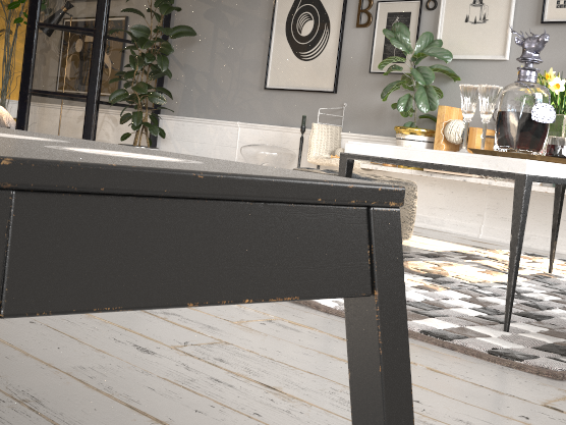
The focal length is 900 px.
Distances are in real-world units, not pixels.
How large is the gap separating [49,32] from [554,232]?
4969mm

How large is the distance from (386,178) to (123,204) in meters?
4.30

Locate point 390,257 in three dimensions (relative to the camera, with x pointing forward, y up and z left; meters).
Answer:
(0.75, -0.04, -0.09)

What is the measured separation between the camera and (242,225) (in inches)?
25.3

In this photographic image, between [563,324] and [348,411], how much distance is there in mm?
1334

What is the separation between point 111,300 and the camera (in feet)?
1.87

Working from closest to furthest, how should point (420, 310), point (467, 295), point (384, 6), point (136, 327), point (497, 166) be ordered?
point (136, 327) → point (497, 166) → point (420, 310) → point (467, 295) → point (384, 6)

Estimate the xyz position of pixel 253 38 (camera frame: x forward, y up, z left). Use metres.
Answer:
(7.54, 1.47, 0.24)

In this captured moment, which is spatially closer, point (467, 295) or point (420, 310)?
point (420, 310)

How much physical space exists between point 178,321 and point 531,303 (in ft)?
4.59

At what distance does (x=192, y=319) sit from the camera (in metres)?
2.35

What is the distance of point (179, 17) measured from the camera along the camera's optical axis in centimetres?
831

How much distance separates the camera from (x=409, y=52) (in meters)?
5.78

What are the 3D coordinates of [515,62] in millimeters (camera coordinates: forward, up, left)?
(5664, 957, -1489)

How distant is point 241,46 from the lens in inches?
301

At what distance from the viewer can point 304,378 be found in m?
1.89

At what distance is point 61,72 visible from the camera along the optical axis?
7524 mm

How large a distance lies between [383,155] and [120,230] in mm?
2385

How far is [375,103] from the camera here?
6530 millimetres

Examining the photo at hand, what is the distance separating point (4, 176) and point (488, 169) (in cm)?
223

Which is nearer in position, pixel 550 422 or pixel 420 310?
pixel 550 422

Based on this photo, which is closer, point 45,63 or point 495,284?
point 495,284

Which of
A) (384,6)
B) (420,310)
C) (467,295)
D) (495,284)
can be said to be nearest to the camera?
(420,310)
